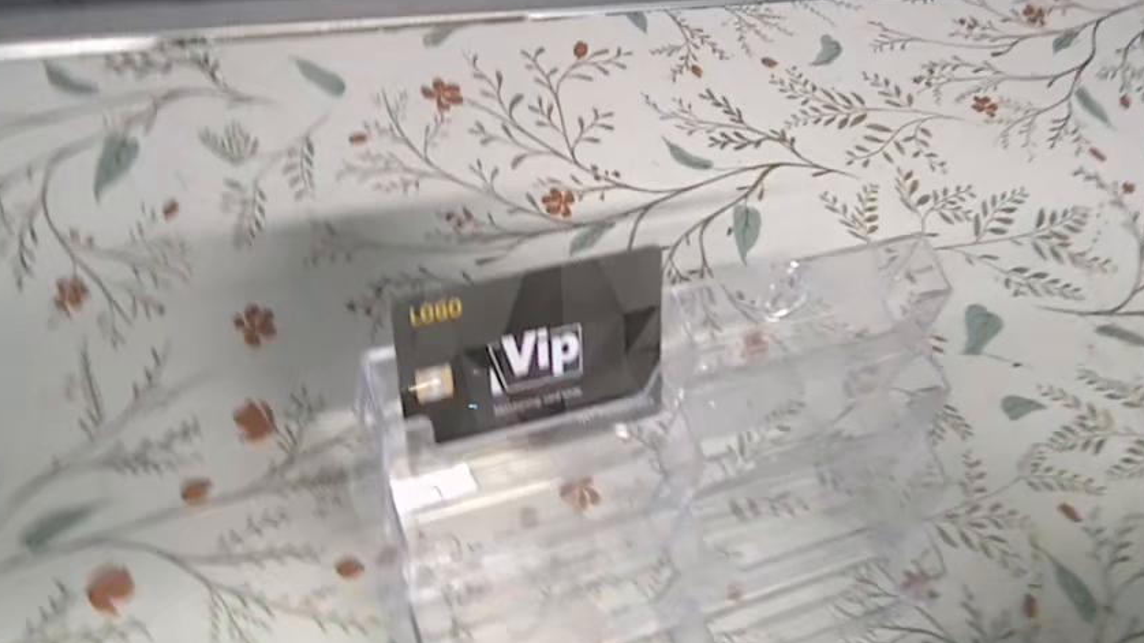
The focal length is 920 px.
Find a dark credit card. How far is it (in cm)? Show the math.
Pixel: (538, 344)
Opposite edges: (400, 375), (660, 317)
Apparent span = √((660 − 400)² + (375 − 317)²) = 266 px
Real span ≈ 8.3 cm
Depth = focal length × real span ÷ apparent span = 920 × 8.3 ÷ 266 = 28.7 cm
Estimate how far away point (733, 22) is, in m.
0.493
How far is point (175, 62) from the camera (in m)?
0.414
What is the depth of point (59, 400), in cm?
33.8
